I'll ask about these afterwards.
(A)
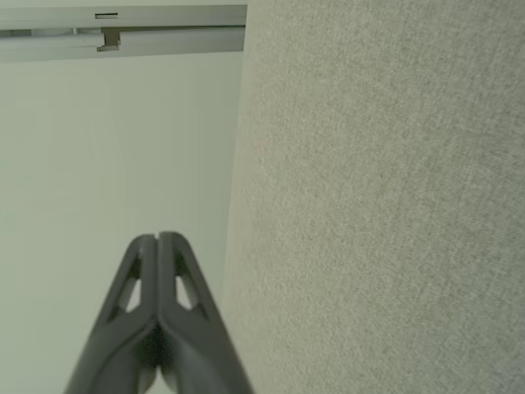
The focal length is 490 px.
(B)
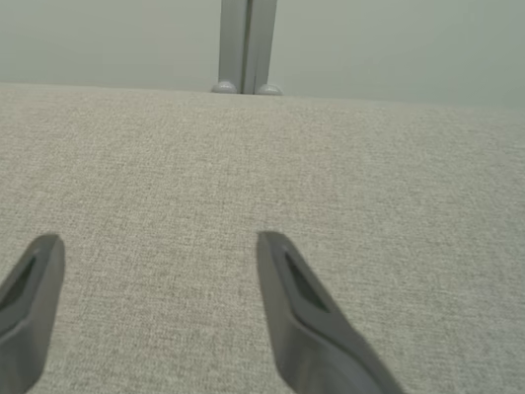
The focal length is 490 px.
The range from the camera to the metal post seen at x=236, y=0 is 687 millimeters.
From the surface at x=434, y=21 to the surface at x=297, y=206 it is 535 millimeters.
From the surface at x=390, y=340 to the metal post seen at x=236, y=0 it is 594 millimeters.
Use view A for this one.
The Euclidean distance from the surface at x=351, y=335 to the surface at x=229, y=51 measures 642 millimeters.
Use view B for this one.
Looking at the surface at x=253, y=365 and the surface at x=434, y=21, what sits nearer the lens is the surface at x=253, y=365.
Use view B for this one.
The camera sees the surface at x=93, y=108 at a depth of 350 millimeters.
